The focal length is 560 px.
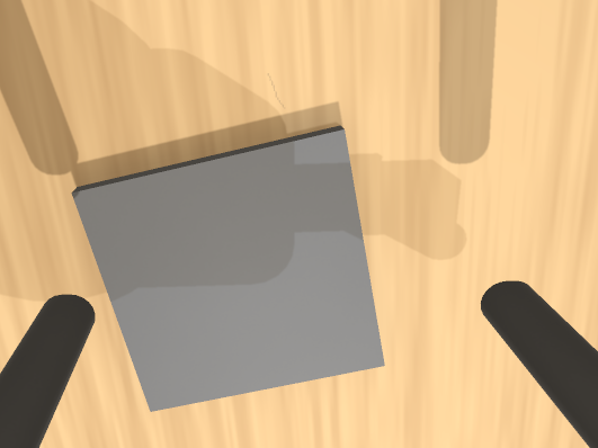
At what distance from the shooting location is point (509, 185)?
0.157 m

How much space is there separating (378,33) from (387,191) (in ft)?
0.134

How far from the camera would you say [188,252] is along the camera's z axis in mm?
149

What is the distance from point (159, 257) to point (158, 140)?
31 millimetres

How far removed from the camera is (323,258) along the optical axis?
6.04 inches

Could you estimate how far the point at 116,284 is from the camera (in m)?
0.150

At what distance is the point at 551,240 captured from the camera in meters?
0.165

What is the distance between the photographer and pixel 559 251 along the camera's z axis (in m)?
0.166

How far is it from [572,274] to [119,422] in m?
0.143

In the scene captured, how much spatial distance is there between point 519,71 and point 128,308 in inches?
4.71

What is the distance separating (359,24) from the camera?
13.8 centimetres

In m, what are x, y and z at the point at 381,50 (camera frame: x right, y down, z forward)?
(0.020, -0.043, 0.141)

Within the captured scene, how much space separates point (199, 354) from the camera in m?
0.160

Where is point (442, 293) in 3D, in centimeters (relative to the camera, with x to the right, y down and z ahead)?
(4.1, 2.0, 16.7)

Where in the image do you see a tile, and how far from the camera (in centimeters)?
[237,269], 15.2 centimeters
